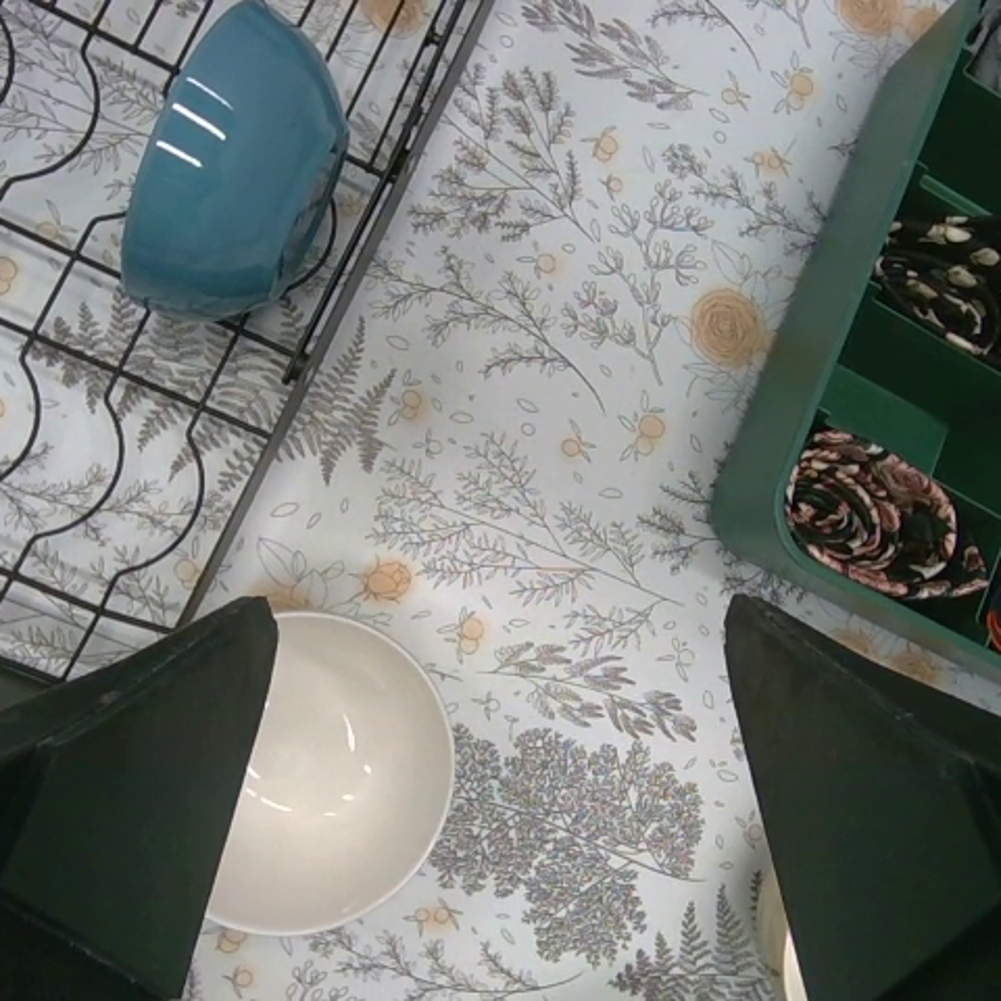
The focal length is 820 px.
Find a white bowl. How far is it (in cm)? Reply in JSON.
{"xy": [349, 776], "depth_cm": 35.6}
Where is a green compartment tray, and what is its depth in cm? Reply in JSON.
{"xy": [960, 155], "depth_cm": 41.1}
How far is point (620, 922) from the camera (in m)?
0.387
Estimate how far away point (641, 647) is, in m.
0.395
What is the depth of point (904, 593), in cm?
33.0
